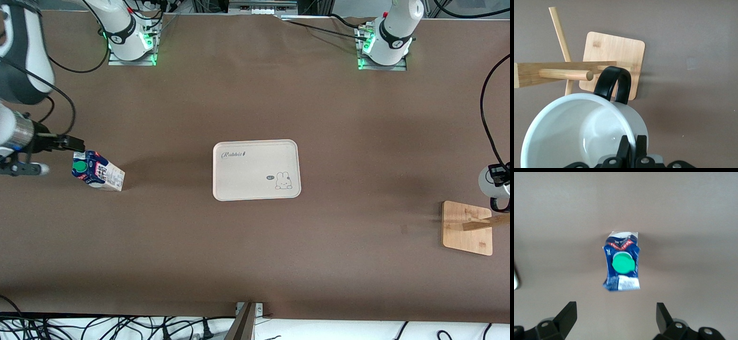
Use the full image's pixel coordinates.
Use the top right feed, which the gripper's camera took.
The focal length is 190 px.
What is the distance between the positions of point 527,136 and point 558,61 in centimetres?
41.3

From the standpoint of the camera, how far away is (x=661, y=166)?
121mm

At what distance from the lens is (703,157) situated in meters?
0.49

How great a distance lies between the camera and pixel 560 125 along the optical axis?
0.621 ft

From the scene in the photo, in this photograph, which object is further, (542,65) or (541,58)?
(541,58)

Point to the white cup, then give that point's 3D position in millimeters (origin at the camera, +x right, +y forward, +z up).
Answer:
(571, 141), at (-54, 201, -58)

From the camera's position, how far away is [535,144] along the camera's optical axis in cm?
17.5

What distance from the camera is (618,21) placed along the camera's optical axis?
500mm

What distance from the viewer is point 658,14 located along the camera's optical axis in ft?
1.55

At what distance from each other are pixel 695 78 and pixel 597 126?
0.34 metres

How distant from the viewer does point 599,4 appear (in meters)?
0.51

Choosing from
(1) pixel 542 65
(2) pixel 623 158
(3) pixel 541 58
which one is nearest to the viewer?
(2) pixel 623 158

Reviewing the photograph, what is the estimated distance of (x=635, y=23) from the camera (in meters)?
0.49

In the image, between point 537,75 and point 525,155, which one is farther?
point 537,75

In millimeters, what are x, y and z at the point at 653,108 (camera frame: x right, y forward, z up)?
(72, 507, -64)

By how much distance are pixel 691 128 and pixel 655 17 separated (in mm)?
300

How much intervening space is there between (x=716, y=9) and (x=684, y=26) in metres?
0.09

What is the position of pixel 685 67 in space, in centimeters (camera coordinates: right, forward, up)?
(15.1, 47.4, 4.1)
